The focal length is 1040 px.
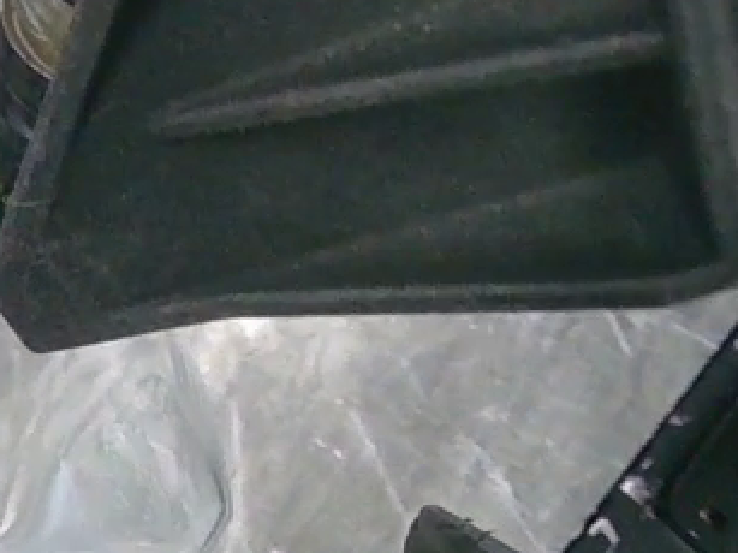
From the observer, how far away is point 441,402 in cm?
36.2

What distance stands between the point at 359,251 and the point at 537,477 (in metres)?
0.275

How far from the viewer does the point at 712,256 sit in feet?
0.298

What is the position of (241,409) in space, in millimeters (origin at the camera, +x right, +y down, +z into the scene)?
(-42, 44, 340)

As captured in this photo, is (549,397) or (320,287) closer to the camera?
(320,287)

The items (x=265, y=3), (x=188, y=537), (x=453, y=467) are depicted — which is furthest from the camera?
(x=453, y=467)

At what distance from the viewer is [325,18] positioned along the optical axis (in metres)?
0.093

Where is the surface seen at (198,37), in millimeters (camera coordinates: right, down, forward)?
(-16, -22, 95)

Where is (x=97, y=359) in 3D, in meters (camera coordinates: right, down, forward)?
(-0.039, 0.012, 0.145)

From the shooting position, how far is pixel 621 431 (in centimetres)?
38.0

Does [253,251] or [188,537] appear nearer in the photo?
[253,251]

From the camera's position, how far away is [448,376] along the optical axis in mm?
365

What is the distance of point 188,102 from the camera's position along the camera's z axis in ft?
0.324

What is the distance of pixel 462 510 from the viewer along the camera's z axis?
356 mm

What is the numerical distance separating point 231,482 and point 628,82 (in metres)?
0.263

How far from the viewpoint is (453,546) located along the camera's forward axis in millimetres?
127

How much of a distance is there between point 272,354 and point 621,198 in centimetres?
25.9

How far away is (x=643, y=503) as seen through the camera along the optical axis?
1.230 ft

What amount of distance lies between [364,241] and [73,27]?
0.114ft

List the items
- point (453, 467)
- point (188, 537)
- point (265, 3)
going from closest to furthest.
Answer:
point (265, 3), point (188, 537), point (453, 467)

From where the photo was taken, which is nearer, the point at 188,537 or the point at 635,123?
the point at 635,123
